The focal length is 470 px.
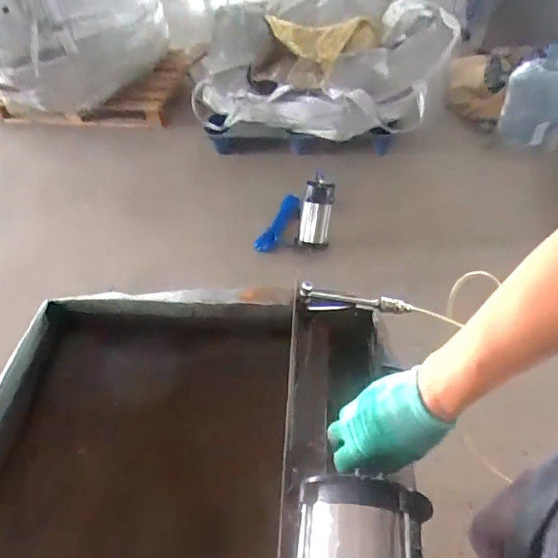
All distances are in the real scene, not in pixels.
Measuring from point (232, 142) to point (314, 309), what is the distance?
1.849 m

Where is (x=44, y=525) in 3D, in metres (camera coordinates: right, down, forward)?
(-0.352, 0.371, 0.713)

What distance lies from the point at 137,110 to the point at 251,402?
2.229 metres

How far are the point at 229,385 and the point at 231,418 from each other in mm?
54

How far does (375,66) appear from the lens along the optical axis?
7.116 ft

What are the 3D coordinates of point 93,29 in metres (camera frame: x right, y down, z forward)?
(-0.860, -1.158, 2.199)

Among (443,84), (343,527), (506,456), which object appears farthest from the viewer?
(443,84)

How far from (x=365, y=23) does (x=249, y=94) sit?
1.922 feet

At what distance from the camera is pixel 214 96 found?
223.3 cm

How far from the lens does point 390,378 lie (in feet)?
1.761

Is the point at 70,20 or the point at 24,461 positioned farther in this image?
the point at 70,20

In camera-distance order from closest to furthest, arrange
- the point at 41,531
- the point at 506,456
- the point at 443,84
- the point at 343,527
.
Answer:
the point at 343,527 → the point at 41,531 → the point at 506,456 → the point at 443,84

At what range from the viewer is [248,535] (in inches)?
29.24

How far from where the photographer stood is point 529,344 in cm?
43.6

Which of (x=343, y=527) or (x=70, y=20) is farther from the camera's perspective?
(x=70, y=20)

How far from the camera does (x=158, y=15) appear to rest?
2.345 meters

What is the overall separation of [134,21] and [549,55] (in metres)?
1.927

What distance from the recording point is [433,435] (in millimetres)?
485

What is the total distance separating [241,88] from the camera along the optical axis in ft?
7.161

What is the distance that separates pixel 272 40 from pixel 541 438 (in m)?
2.025

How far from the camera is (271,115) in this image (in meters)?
2.233

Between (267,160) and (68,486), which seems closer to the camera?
(68,486)

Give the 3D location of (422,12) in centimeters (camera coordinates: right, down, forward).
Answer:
(62.4, -115.9, 206.4)
